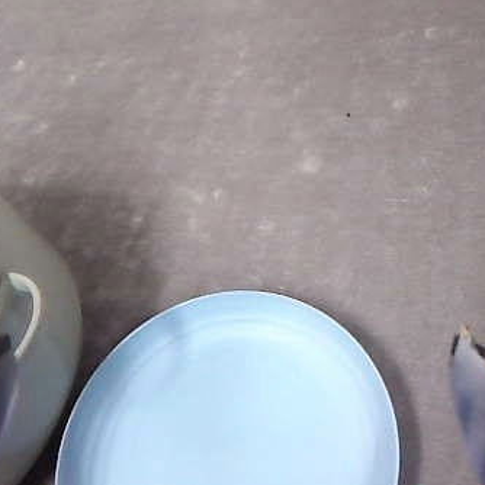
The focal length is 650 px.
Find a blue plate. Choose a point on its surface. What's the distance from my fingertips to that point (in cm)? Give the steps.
Where the fingertips would meet: at (233, 352), depth ≈ 13.4 cm
Blue plate: at (240, 408), depth ≈ 40.7 cm
Ahead = object depth − fingertip depth = 40.7 − 13.4 = 27.3 cm
Right of the fingertips ≈ 0.4 cm
Down from the fingertips ≈ 8.8 cm
Straight-line distance = √(ahead² + right² + down²) = √(27.3² + 0.4² + 8.8²) = 28.7 cm
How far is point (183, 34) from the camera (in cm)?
65.6
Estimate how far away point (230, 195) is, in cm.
51.4
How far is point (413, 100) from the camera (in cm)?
51.6
